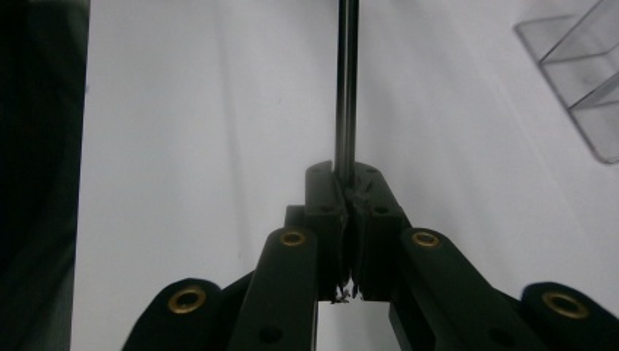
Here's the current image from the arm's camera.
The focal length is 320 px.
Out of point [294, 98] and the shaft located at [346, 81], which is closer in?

The shaft located at [346, 81]

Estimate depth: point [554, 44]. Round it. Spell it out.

Twenty-three centimetres

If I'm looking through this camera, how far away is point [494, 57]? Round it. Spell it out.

Twenty-four centimetres

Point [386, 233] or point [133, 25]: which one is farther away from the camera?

Point [133, 25]

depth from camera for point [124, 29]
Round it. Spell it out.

Twenty-three centimetres

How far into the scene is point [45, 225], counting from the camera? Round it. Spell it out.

Twenty-two centimetres

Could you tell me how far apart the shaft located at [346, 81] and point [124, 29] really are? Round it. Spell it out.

Twenty-one centimetres

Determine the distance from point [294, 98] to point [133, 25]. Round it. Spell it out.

Fourteen centimetres

